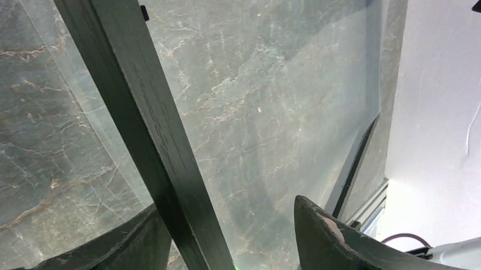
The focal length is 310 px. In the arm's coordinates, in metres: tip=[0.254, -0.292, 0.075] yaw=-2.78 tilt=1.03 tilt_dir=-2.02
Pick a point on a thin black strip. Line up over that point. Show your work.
Thin black strip: at (104, 20)
Where the gripper would land: (151, 178)
Gap right in the picture ≈ -0.061 m
Gap up in the picture ≈ 0.073 m
Picture right, in the arm's axes = (cos(yaw), sin(yaw)) = (cos(-2.78), sin(-2.78)) = (-0.935, -0.354)
Picture up, in the arm's axes = (-sin(yaw), cos(yaw)) = (0.354, -0.935)
Move = gap right × picture right + gap up × picture up = -0.061 × (-0.935, -0.354) + 0.073 × (0.354, -0.935) = (0.083, -0.047) m
Target = tip + move = (0.254, -0.292) + (0.083, -0.047) = (0.337, -0.339) m
Distance to move = √(0.083² + (-0.047)²) = 0.095 m
Lined up to begin with (within 0.02 m)? 0.095 ≥ 0.02, so no
